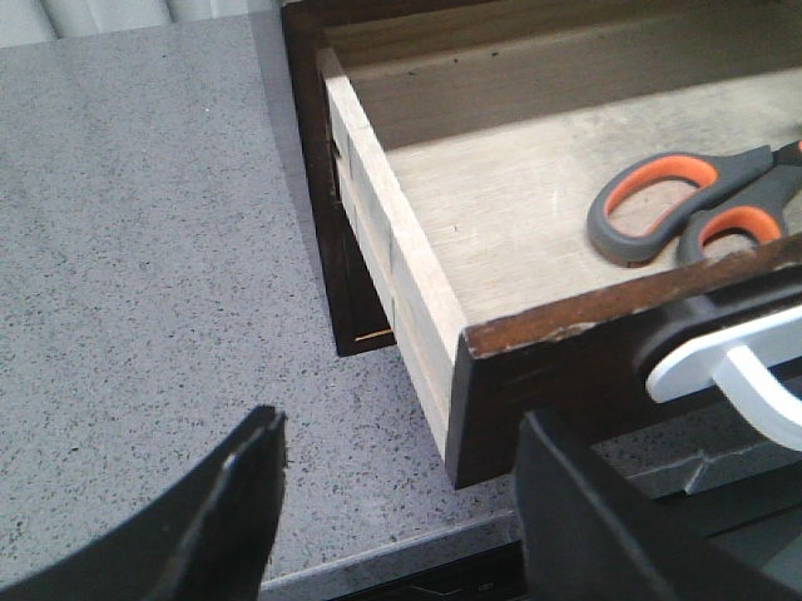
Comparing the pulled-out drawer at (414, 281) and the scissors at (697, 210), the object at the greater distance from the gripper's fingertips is the scissors.
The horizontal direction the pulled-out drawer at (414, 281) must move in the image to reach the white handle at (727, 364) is right.
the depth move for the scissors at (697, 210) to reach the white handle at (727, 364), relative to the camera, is closer
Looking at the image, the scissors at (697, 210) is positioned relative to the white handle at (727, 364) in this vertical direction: up.
